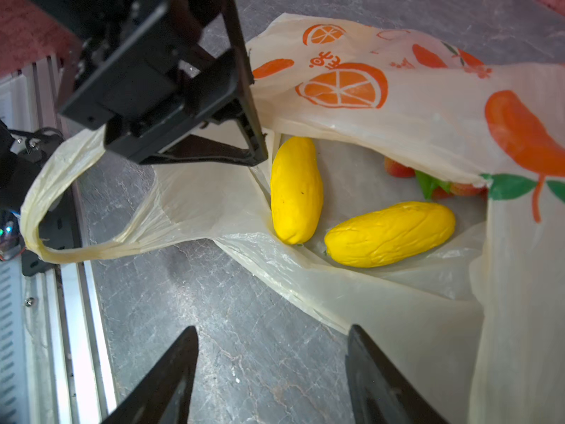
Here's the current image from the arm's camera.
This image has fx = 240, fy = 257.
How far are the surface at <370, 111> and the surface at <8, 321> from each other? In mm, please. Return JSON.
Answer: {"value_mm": 433}
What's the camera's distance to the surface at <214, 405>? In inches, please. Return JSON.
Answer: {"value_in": 8.9}
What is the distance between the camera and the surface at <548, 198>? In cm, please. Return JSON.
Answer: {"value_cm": 12.1}
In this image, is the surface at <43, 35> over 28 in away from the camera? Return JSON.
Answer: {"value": false}
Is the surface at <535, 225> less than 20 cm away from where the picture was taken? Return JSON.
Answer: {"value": true}
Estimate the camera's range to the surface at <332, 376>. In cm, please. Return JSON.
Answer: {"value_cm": 22.9}
